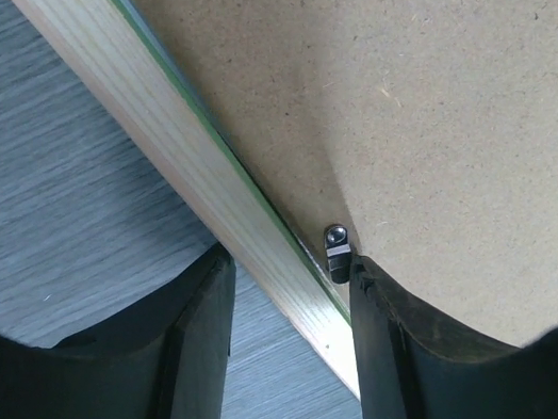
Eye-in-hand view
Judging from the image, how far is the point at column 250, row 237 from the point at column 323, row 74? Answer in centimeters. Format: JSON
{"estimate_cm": 4.9}
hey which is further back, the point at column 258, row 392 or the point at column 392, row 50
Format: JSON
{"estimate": "point at column 258, row 392"}
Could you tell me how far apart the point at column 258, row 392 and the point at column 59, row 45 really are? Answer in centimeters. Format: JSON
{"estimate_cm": 16.1}
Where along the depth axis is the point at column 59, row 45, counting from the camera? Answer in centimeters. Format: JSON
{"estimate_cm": 9.3}
